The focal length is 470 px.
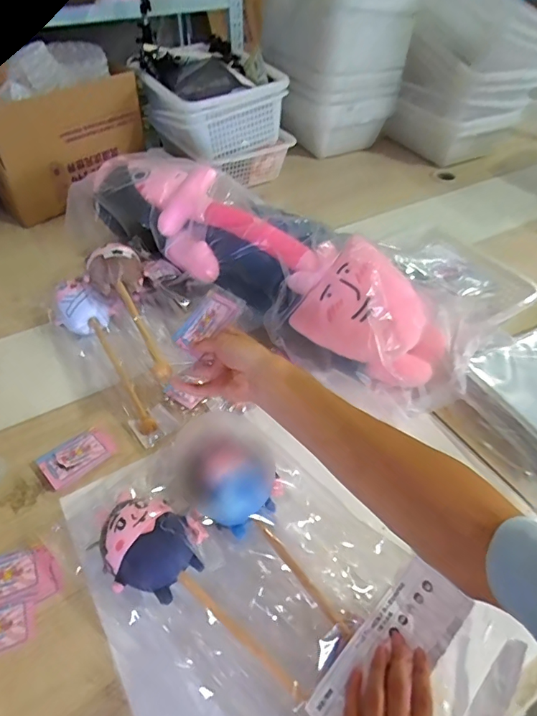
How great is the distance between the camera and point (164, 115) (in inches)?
44.16

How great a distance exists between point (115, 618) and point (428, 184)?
48.99 inches

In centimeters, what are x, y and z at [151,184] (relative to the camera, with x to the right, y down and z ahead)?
(-21.3, -31.7, 85.5)

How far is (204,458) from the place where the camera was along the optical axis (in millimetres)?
586

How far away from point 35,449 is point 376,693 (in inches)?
19.79

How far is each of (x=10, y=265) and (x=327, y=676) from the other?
912 mm

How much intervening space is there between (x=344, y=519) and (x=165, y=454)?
0.782 feet

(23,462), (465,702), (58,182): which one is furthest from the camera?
(58,182)

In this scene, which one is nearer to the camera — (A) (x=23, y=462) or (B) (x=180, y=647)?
(B) (x=180, y=647)

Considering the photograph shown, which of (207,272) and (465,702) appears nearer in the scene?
(465,702)

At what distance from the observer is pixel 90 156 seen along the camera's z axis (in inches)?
42.39

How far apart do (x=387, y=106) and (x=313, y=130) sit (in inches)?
8.74

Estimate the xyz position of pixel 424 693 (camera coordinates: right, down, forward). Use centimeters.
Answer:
(14.2, 30.6, 42.7)

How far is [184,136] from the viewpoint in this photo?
1.078 metres

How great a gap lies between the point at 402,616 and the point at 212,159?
97.8 cm

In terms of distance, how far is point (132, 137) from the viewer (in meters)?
1.111

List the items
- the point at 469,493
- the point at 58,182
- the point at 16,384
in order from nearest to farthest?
the point at 469,493 → the point at 16,384 → the point at 58,182

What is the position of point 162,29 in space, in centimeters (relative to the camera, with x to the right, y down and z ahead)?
(-47.5, -147.6, 210.3)

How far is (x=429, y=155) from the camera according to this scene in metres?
1.390

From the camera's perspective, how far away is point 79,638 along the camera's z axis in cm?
48.7

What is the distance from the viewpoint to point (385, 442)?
41.9 centimetres

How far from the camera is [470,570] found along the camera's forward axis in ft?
1.163

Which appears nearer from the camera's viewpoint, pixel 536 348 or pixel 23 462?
pixel 23 462
